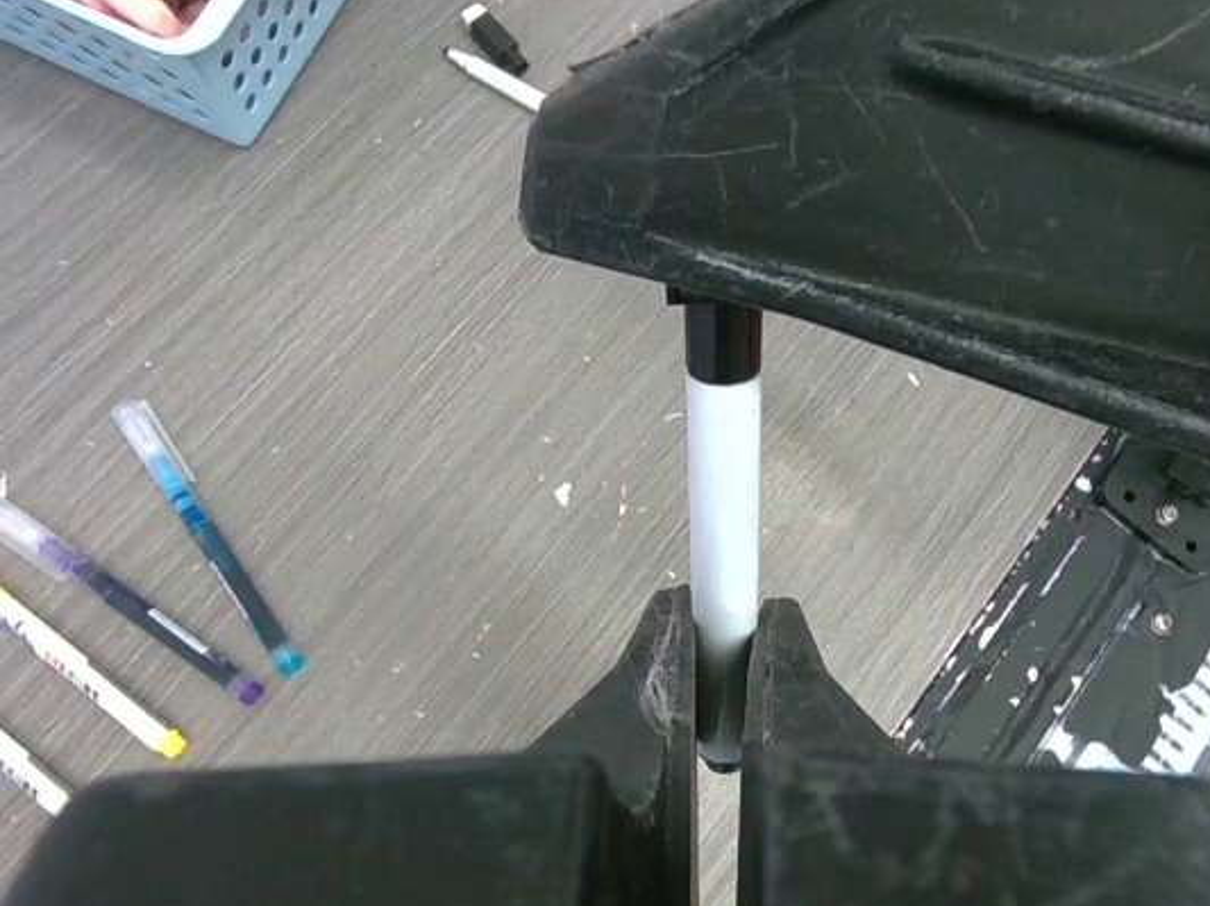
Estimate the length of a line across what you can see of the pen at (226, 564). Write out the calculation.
Physical size: about 14.3 cm
Edges: (126, 403), (294, 673)
Size in pixels = sqrt((294 - 126)^2 + (673 - 403)^2) = 318 px
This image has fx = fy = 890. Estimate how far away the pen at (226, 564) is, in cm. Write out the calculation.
Depth = focal length * physical size / size in pixels = 890 * 14.3 / 318 = 40.0 cm
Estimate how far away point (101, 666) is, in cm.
37.2
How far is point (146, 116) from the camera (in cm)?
42.3
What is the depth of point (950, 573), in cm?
43.6
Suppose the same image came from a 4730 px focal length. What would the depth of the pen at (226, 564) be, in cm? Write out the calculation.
Depth = focal length * physical size / size in pixels = 4730 * 14.3 / 318 = 212.7 cm
